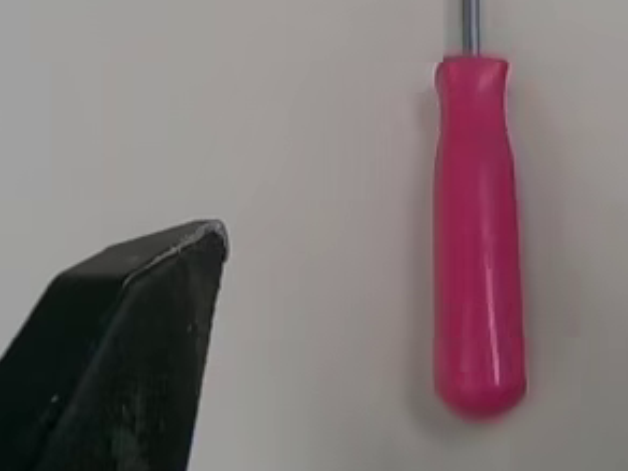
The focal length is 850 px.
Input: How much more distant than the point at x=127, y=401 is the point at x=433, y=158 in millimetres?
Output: 134
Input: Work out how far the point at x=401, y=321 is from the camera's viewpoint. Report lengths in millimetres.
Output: 202
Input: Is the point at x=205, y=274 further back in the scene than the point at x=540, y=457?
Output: No
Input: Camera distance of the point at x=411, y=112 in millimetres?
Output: 213
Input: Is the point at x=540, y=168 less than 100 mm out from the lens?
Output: No
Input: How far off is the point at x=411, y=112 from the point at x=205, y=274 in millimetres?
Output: 124
